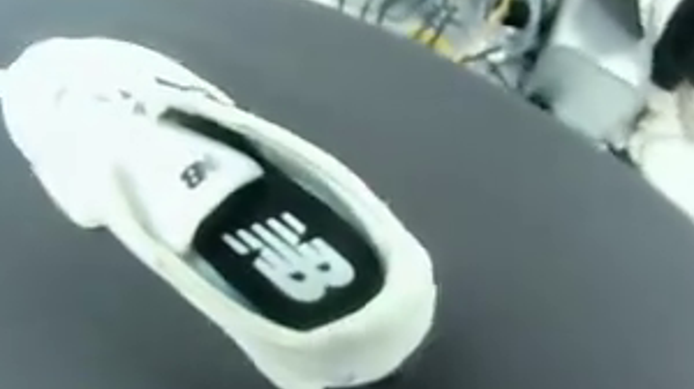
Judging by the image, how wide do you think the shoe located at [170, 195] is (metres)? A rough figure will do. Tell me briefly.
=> About 0.08 metres across.
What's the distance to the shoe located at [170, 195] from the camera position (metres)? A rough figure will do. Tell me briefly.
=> 0.19 metres, roughly.
